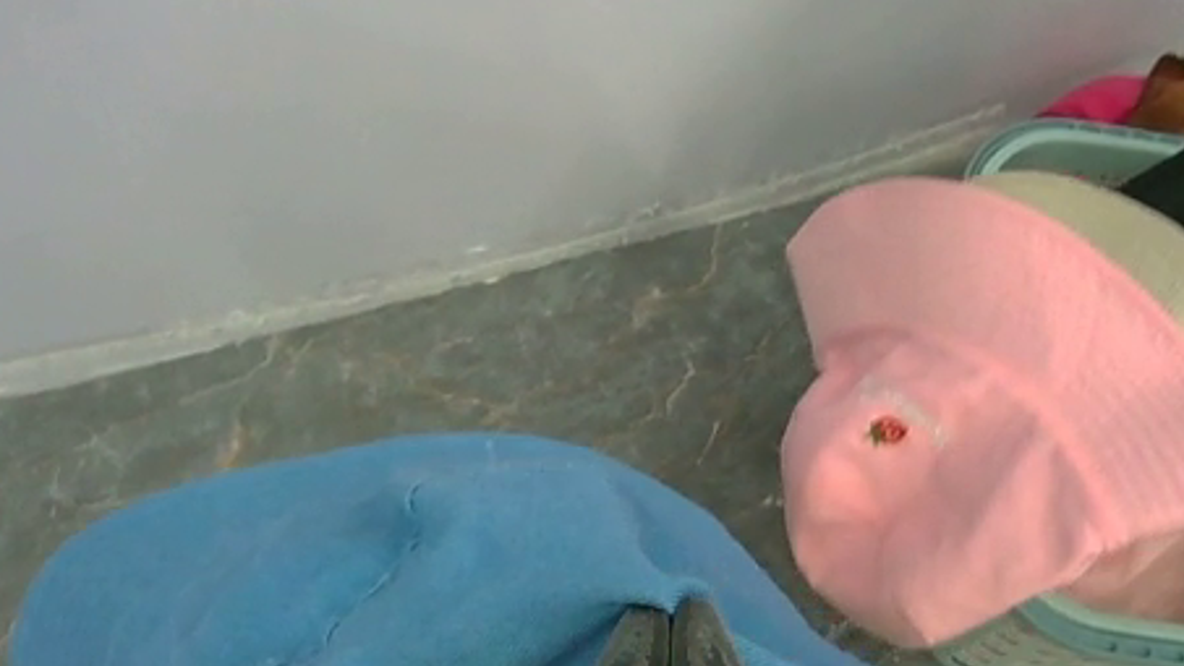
I'm trying to tell which is farther from the camera, the pink hat at (x=1012, y=421) or the blue hat at (x=348, y=625). The pink hat.
To pick up the pink hat at (x=1012, y=421), how wide is it across? 17.0 cm.
Find the distance between the pink hat at (x=1012, y=421) and the blue hat at (x=348, y=625). 31.3 cm.
